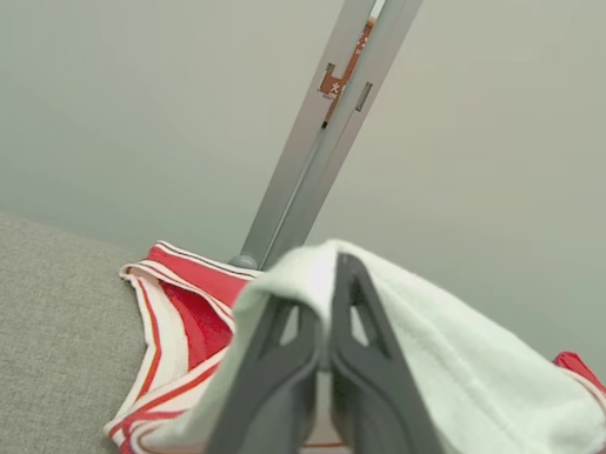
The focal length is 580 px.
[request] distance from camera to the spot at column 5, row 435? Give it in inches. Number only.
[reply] 8.9
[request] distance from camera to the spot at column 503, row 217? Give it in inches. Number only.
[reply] 30.0
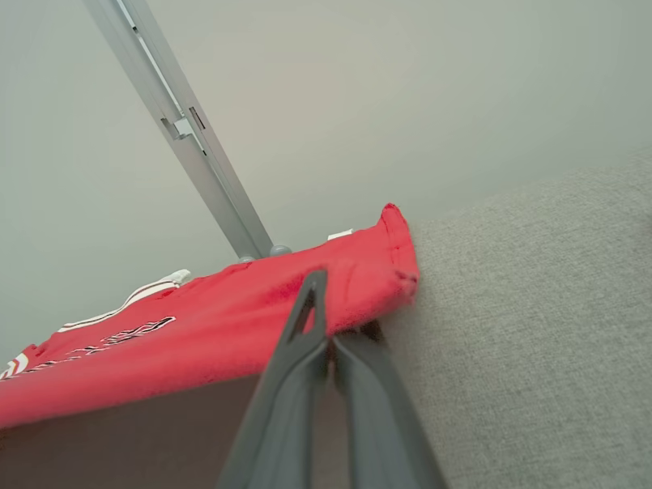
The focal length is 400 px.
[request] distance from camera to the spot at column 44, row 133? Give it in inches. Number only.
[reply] 24.4
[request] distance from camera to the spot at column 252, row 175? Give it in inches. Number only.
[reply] 25.4
